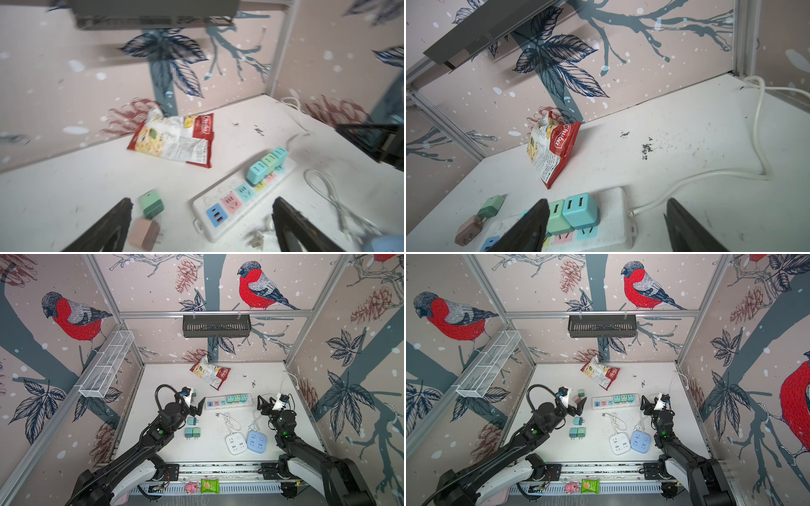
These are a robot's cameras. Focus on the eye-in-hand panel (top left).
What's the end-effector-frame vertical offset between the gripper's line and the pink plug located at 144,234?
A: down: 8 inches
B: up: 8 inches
A
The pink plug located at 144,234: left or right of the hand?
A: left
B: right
A
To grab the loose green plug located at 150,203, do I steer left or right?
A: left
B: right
A
